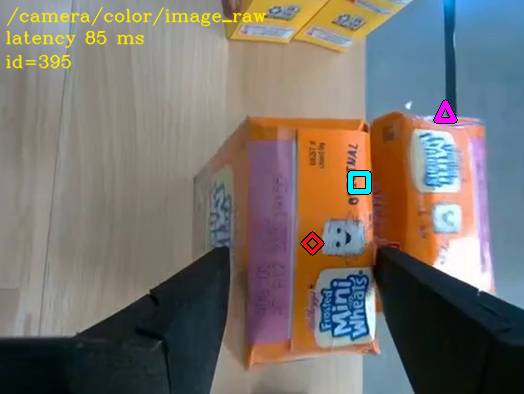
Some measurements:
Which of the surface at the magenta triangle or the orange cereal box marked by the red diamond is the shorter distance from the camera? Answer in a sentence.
The closer one is the orange cereal box marked by the red diamond.

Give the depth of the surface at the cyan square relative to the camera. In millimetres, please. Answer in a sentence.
The surface at the cyan square sits about 106 millimetres away.

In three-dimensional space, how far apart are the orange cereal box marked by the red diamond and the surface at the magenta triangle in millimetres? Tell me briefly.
Around 1916 millimetres, point to point.

